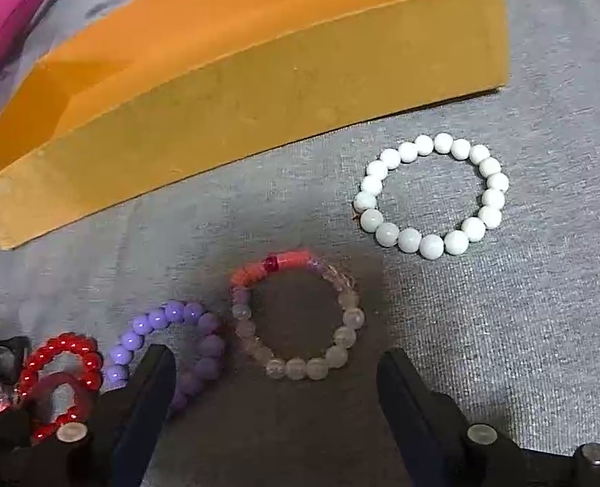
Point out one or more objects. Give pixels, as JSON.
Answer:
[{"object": "clear-bead bracelet", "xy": [297, 317]}]

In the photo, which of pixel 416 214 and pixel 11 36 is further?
pixel 11 36

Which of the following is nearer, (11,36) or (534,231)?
(534,231)

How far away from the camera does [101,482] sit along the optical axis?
0.198 feet

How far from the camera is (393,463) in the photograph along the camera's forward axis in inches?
4.71

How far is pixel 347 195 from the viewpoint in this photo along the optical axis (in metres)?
0.184

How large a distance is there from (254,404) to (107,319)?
0.310 feet

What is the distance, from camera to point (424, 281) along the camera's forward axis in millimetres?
150

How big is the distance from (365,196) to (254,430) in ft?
0.341

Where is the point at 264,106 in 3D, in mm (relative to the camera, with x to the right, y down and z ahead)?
(-17, -66, 189)

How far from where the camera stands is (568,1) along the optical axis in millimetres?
211

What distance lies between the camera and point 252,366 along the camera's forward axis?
0.154 metres

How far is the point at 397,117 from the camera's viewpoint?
0.662ft

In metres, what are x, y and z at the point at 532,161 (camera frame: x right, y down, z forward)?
(0.107, -0.037, 0.163)

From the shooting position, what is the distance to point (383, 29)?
0.518 ft

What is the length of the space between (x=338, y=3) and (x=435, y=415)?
30.8 centimetres

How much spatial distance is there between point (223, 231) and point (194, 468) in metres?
0.109

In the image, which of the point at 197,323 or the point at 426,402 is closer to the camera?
the point at 426,402
